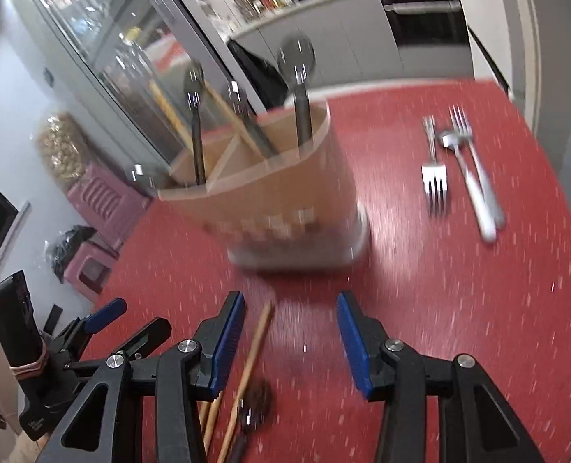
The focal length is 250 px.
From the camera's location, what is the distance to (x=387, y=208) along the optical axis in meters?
0.25

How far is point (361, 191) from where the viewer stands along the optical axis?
28.1 cm

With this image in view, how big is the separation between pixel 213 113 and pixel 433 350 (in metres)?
0.89

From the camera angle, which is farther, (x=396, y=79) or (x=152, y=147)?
(x=396, y=79)

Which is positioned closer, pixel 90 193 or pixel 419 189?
pixel 419 189

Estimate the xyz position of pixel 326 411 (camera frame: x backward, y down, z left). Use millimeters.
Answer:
(-160, 141, -31)

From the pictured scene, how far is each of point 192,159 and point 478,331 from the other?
300 millimetres

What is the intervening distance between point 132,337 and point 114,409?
4.87 inches

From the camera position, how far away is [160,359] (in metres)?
0.07

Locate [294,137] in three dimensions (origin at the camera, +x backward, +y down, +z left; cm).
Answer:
(-20.4, -7.9, -0.7)

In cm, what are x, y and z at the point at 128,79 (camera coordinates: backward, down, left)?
(-68.0, -56.6, 58.4)

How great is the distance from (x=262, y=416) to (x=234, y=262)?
0.545 feet

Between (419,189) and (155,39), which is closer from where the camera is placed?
(419,189)

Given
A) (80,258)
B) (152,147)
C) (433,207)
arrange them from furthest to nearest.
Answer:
(80,258), (152,147), (433,207)

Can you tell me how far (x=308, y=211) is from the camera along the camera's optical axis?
0.572ft

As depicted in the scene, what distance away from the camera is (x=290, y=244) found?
0.22 meters

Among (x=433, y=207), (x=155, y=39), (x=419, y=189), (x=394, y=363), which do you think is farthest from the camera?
(x=155, y=39)

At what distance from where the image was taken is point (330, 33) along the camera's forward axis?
1431 mm

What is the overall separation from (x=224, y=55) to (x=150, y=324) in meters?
0.61

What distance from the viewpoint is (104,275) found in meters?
1.27

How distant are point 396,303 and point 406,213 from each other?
0.314 ft

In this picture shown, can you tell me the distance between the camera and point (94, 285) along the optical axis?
1217 mm

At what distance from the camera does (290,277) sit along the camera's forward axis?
0.836 ft
